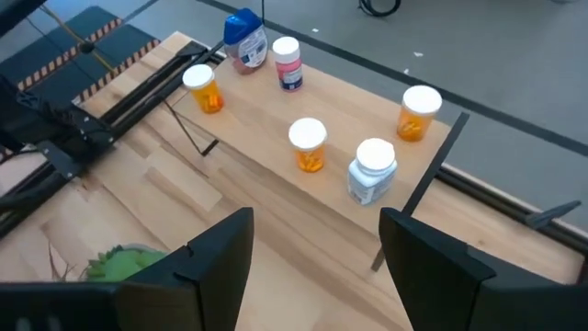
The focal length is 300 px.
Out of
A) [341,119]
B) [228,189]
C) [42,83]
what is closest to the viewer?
[341,119]

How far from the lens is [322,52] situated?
199.2 centimetres

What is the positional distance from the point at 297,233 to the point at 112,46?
2568mm

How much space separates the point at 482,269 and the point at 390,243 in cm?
3.6

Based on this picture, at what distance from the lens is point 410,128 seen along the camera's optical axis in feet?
1.28

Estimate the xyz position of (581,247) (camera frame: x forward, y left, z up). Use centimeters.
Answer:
(44.4, -43.3, -12.0)

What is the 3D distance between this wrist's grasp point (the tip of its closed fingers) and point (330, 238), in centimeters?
41.6

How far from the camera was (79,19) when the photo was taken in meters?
2.57

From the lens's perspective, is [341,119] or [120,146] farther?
[120,146]

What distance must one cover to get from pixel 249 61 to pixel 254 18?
0.07 meters

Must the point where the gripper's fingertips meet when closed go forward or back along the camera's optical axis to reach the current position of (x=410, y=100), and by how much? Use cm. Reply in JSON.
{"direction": "forward", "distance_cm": 25.8}

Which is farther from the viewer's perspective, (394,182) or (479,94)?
(479,94)

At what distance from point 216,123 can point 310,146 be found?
19.2 centimetres

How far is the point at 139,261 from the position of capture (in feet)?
1.23

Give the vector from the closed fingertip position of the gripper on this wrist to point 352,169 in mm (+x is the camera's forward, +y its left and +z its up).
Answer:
(227, -57, 16)

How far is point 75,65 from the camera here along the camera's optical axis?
218.5cm

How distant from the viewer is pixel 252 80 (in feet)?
1.68

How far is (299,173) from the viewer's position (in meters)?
0.41

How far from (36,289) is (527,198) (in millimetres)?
1699

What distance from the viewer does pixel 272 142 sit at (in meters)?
0.44

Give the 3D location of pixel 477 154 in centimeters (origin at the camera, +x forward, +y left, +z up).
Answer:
(147.1, -91.9, 6.1)

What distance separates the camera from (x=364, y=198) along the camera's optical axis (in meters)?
0.35

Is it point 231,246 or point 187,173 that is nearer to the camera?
point 231,246

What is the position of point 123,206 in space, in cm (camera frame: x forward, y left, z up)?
(59.2, 33.4, -7.8)

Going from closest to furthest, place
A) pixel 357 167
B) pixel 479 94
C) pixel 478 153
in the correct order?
pixel 357 167, pixel 478 153, pixel 479 94

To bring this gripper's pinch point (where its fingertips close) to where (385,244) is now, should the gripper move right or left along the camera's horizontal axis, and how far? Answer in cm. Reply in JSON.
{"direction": "right", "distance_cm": 2.1}

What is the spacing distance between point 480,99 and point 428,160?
1543 millimetres
